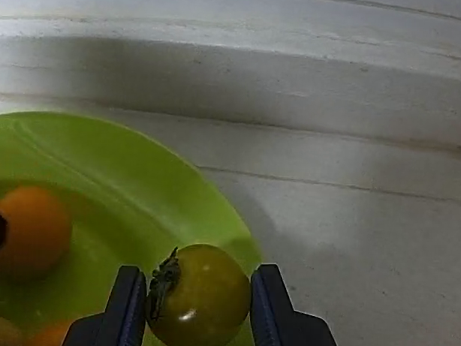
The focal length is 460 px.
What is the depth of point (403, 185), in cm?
19.0
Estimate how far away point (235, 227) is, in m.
0.159
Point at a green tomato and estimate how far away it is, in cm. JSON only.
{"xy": [197, 306], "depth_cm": 11.0}
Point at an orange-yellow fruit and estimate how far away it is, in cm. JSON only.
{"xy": [38, 218], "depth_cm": 16.0}
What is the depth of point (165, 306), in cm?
11.2
